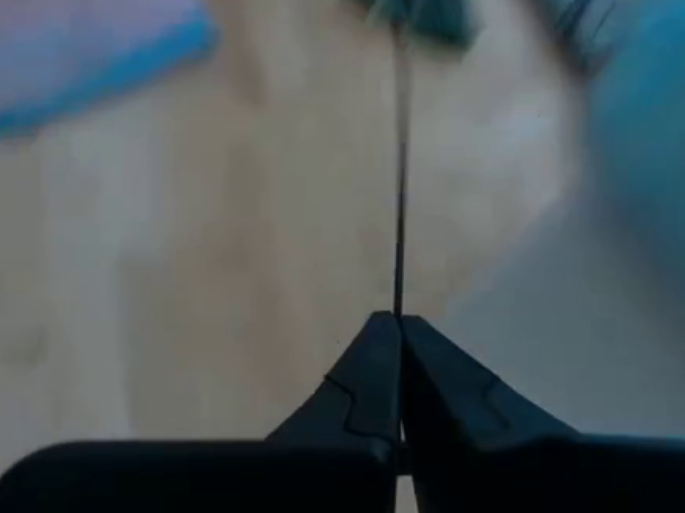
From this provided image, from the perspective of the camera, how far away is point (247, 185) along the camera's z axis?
41.8 centimetres

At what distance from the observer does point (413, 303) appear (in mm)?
416

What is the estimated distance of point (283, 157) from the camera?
443mm

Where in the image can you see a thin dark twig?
[401, 173]

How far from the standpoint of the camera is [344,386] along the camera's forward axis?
0.238 ft

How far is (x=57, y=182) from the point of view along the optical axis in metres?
0.362

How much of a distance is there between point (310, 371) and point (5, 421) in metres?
0.187

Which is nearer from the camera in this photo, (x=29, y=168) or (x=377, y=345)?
(x=377, y=345)

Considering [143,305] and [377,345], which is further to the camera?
[143,305]

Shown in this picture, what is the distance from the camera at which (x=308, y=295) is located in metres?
0.392

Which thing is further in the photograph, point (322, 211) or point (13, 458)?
point (322, 211)

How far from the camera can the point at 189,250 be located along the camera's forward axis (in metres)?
0.378

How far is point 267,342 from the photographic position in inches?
14.35

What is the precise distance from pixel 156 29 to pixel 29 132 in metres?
0.126

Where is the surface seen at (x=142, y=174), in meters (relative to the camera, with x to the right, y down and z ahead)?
(-0.153, -0.063, 0.388)

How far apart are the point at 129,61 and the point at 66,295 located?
0.185 metres

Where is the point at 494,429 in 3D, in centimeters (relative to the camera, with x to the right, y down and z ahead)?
(1.8, 2.1, 6.1)

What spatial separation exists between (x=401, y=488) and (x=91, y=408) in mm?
204
